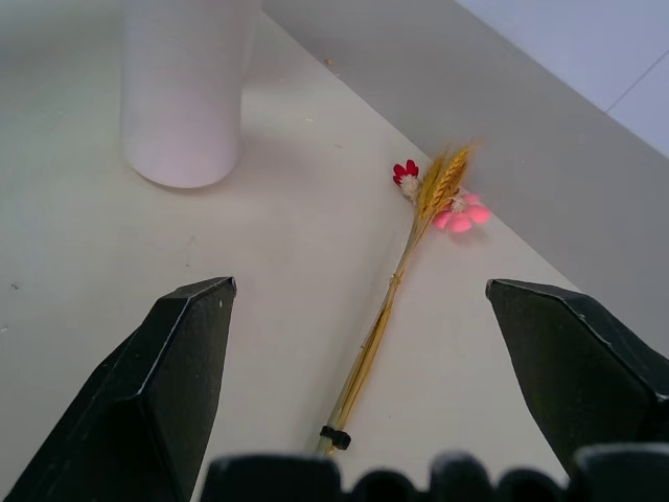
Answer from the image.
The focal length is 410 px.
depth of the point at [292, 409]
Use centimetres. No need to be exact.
The depth of the point at [292, 409] is 22 centimetres.
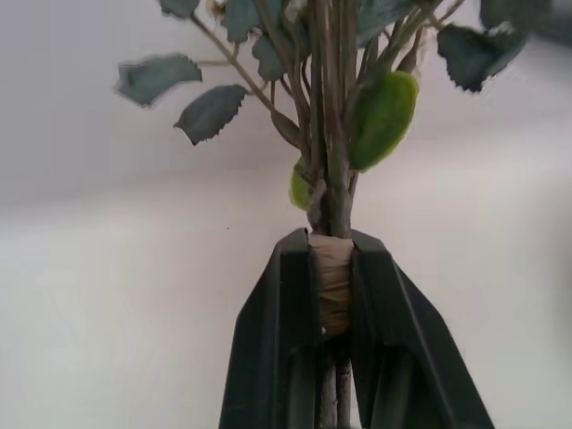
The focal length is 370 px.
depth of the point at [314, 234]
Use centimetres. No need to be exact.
The depth of the point at [314, 234] is 10 centimetres.
